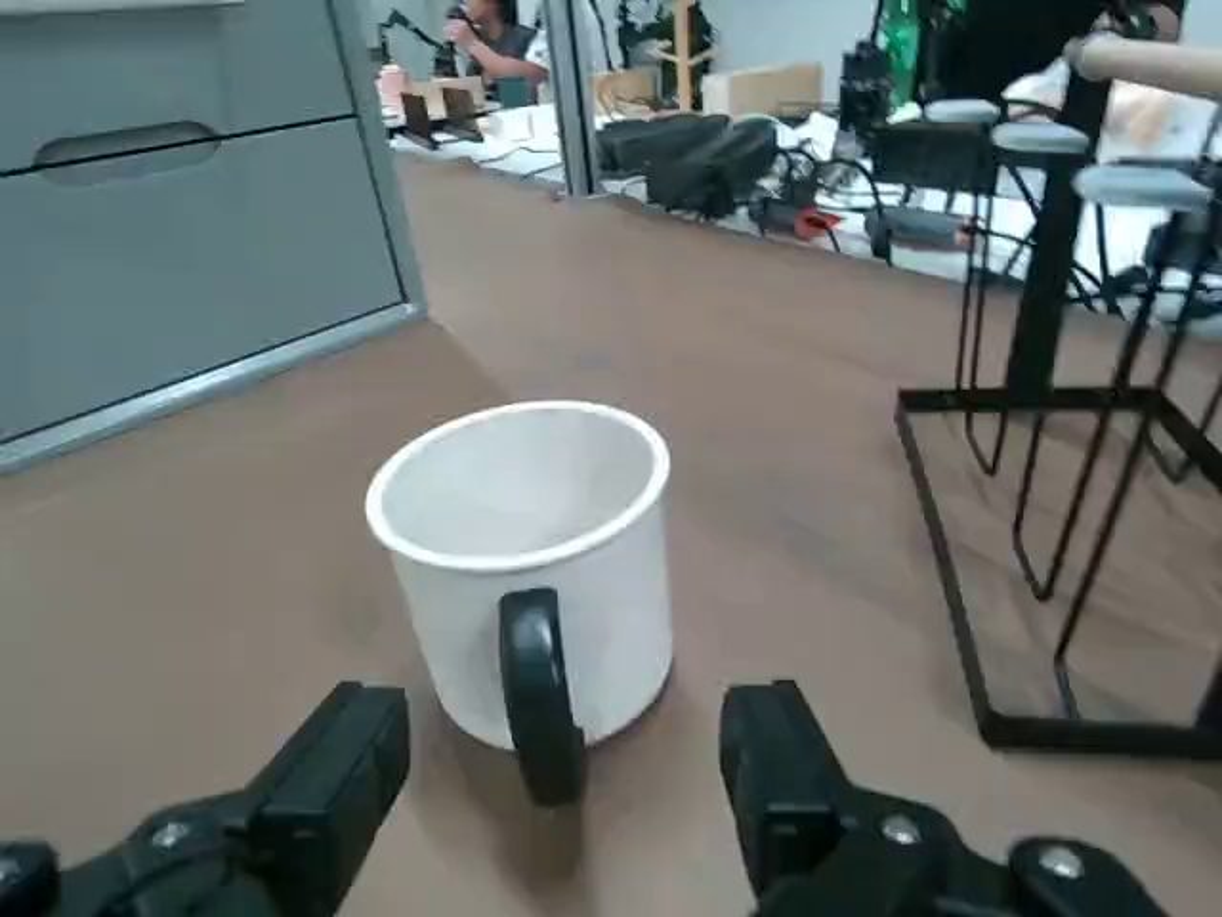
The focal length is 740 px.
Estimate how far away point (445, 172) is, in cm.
131.7
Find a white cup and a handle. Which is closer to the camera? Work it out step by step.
White cup: at (516, 516), depth ≈ 28.9 cm
Handle: at (548, 744), depth ≈ 18.9 cm
Comparison: 18.9 < 28.9
Answer: handle
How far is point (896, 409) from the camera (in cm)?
40.9
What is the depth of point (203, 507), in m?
0.41
